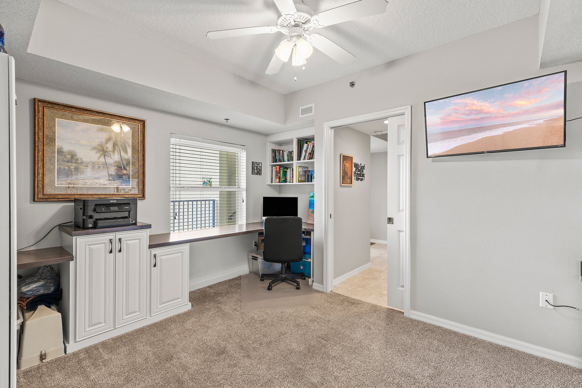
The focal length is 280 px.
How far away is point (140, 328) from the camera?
2.54m

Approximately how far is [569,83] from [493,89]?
17.5 inches

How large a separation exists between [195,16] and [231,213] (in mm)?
2573

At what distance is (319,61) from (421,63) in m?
0.99

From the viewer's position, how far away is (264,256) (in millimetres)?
3506

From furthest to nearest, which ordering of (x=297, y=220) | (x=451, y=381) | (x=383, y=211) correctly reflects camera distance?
(x=383, y=211)
(x=297, y=220)
(x=451, y=381)

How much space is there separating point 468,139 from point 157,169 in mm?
3194

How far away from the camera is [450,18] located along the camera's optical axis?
84.5 inches

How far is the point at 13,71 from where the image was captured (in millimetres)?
1059

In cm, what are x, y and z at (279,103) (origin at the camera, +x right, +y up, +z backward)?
(-15, 124, -378)

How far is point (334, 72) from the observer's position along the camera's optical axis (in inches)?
123

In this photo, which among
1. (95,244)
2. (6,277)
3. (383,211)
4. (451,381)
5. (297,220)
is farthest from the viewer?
(383,211)

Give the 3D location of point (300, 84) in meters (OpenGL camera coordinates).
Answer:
(0.12, 1.37, -3.48)

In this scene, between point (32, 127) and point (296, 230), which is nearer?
point (32, 127)

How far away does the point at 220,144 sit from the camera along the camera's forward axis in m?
3.89

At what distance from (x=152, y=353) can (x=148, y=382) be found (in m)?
0.35

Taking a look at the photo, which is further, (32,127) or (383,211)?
(383,211)

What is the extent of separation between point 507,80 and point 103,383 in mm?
3670

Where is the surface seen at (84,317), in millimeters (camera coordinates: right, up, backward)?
(-1656, -991, -2225)

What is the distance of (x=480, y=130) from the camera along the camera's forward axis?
2266mm

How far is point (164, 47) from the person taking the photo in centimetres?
256

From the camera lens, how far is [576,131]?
195cm

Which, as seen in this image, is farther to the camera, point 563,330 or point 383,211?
point 383,211
